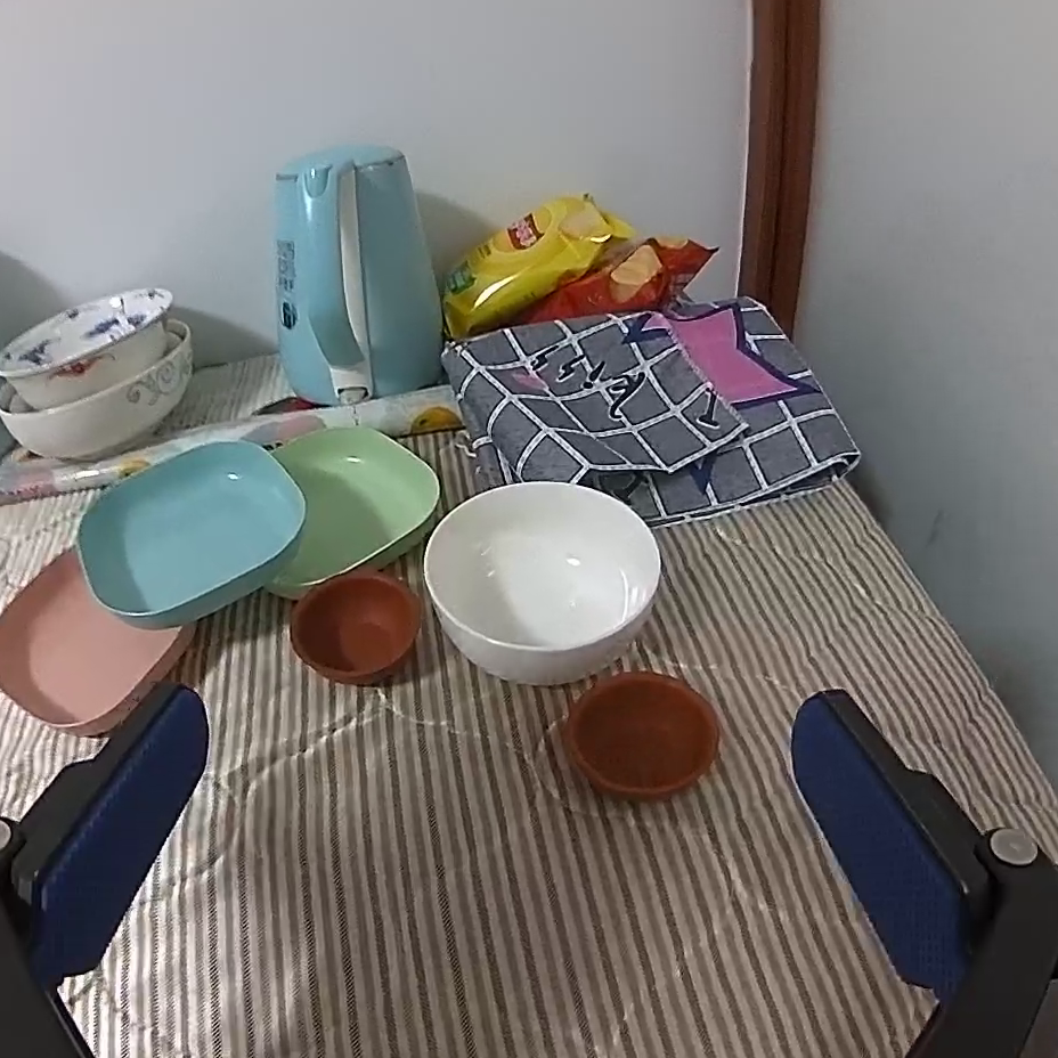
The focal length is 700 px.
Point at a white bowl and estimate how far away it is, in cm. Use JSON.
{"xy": [539, 578], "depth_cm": 40.2}
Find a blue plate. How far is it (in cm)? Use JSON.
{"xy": [203, 526], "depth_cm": 42.8}
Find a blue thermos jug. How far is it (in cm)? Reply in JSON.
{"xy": [356, 279], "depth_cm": 50.7}
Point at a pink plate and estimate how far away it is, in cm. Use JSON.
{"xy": [76, 665], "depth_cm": 37.9}
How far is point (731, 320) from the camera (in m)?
0.536
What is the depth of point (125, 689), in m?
0.362
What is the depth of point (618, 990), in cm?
24.1
